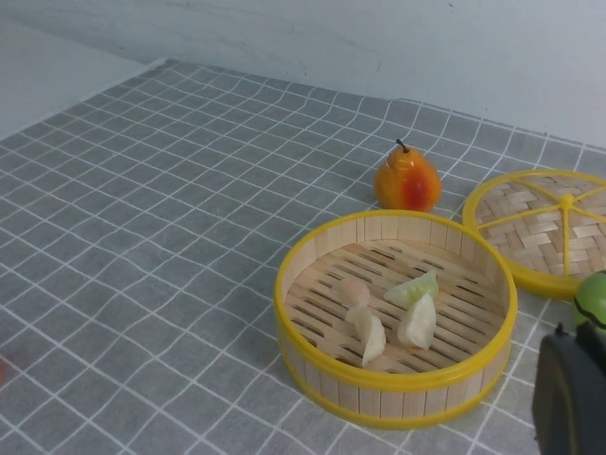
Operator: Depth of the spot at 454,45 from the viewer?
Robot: ~79.2 cm
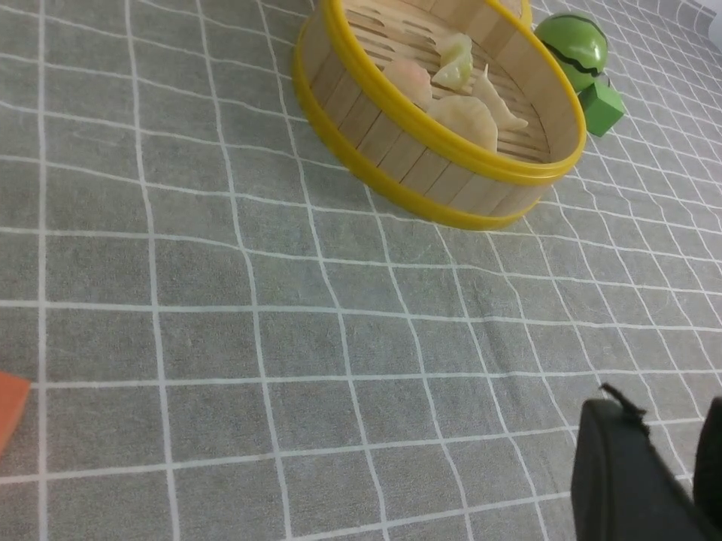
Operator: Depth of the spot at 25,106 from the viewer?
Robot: ~36.4 cm
